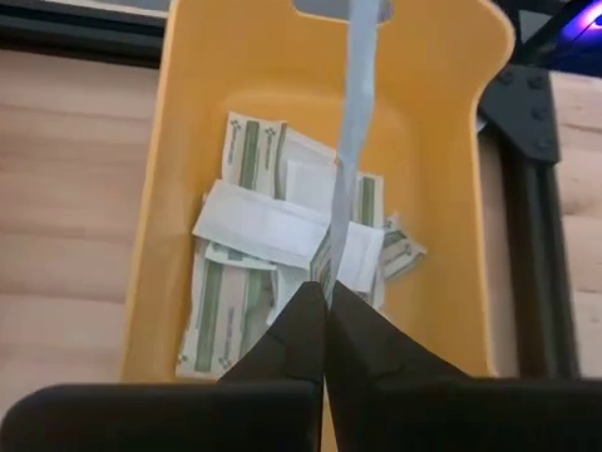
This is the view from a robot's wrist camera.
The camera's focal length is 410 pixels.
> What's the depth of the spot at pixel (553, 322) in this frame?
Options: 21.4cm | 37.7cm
21.4cm
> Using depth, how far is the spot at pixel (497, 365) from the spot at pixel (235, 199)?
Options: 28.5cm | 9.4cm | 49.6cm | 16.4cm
16.4cm
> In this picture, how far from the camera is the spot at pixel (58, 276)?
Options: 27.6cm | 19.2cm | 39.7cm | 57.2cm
19.2cm
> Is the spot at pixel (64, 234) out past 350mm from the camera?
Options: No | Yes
No
